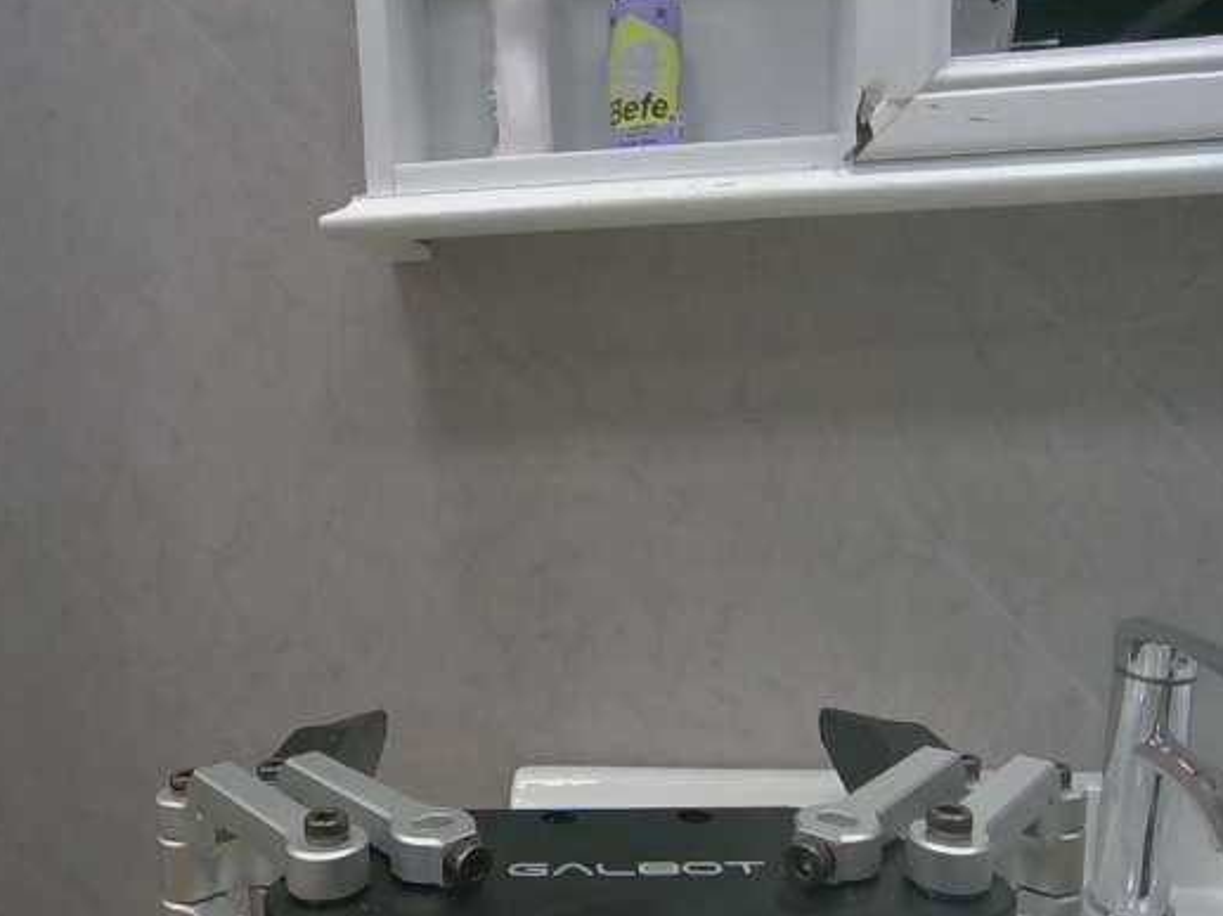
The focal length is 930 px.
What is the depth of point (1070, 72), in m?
0.472
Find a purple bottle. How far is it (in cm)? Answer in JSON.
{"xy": [644, 15], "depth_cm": 53.9}
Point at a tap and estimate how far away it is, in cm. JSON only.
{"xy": [1129, 893], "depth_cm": 56.4}
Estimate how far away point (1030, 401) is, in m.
0.606
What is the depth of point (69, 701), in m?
0.735
